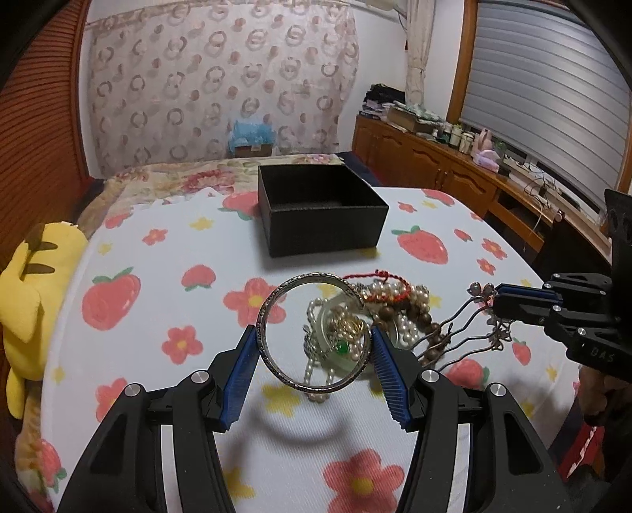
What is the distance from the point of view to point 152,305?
0.187 metres

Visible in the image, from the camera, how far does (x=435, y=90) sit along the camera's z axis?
1.490m

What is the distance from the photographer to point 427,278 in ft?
0.852

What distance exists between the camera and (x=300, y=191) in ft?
1.100

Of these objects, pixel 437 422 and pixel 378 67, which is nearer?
pixel 437 422

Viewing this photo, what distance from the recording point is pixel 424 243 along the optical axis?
311mm

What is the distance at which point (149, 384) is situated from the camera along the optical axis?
13.5 centimetres

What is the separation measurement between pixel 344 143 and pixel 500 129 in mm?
1471

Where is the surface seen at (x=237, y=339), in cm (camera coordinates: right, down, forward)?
(-6.2, 5.6, 18.0)

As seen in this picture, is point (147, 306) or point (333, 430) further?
point (147, 306)

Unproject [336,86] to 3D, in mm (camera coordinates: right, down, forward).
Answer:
(183, -1605, 1691)

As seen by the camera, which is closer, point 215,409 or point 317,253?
point 215,409

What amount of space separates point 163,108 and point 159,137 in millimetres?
254

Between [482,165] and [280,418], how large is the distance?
1603mm

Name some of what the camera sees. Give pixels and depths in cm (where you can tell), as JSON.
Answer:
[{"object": "yellow plush toy", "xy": [32, 308]}, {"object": "open black box", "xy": [320, 209], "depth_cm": 22.6}, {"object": "silver open bangle", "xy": [264, 316]}, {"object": "red cord bracelet", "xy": [380, 274]}, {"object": "table", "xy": [158, 300], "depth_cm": 19.2}]

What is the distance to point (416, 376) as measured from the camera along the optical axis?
0.076 meters

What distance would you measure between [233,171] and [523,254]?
1612mm

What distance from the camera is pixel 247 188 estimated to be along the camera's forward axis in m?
1.008
